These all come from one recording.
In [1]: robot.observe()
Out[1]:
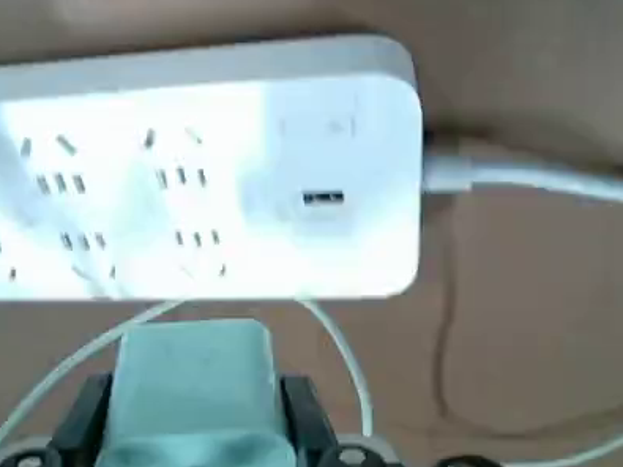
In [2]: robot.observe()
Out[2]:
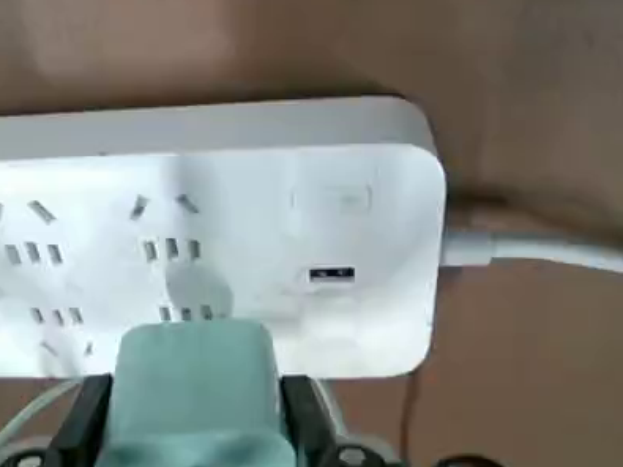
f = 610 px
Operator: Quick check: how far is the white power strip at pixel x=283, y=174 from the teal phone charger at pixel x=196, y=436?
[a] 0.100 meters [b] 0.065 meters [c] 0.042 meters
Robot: b
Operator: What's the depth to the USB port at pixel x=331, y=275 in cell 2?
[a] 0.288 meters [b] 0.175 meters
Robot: b
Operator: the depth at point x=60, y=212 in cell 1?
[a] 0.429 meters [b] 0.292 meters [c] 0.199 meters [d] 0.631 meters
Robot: c
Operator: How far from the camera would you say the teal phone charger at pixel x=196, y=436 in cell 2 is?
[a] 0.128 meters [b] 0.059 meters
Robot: a
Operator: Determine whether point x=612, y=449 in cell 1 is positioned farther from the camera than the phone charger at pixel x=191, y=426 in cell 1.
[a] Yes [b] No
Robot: a
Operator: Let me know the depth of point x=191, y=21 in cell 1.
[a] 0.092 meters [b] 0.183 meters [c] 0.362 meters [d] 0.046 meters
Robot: b
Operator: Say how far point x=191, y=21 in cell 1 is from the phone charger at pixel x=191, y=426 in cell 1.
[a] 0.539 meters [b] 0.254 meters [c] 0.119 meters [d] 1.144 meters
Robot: c
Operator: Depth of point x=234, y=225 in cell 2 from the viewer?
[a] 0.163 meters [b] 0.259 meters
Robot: a
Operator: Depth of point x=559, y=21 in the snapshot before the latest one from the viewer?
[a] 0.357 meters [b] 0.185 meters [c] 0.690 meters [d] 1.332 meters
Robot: b
